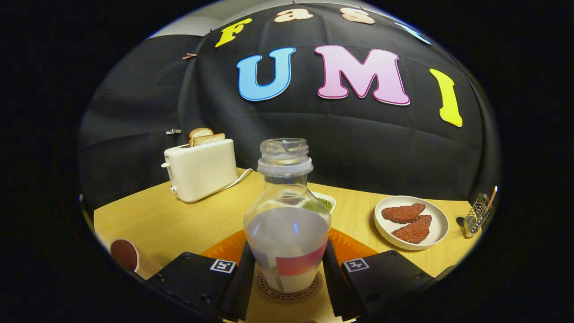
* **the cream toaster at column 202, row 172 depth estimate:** 34.7 centimetres
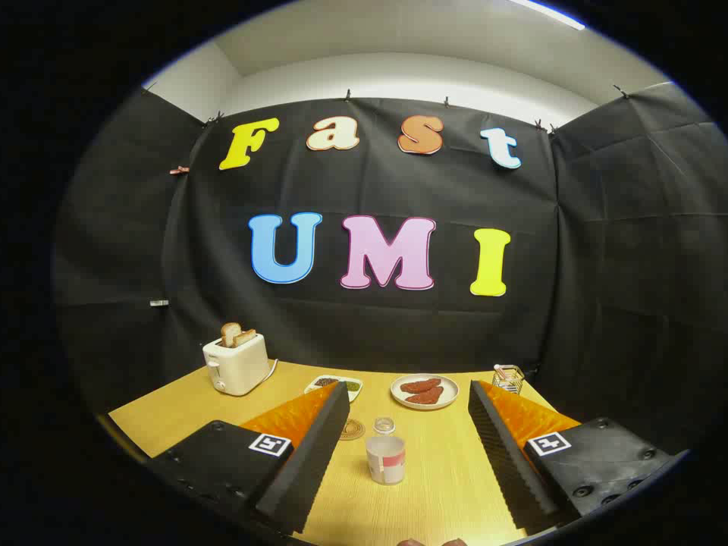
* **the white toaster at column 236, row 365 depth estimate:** 58.5 centimetres
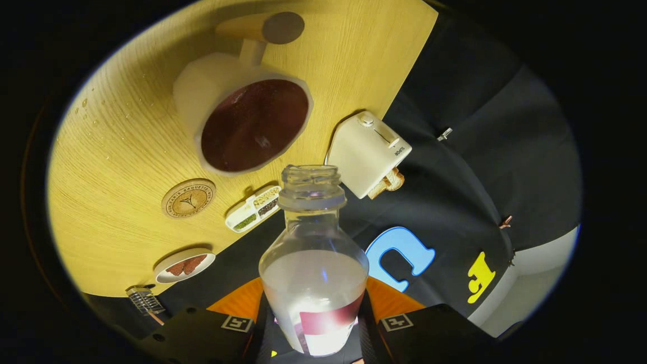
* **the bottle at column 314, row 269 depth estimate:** 7.8 centimetres
